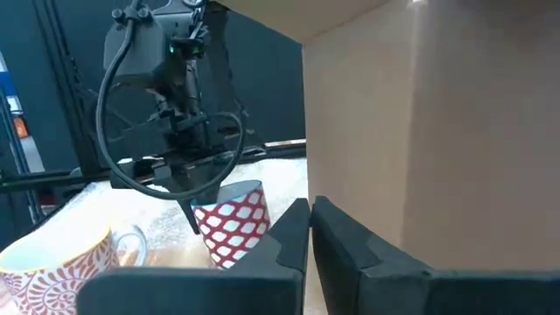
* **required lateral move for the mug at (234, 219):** left
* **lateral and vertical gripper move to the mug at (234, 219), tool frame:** 6.6 cm left / 12.1 cm down
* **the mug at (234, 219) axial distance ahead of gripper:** 18.1 cm
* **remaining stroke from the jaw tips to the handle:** 21.4 cm
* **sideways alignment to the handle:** 20.2 cm left
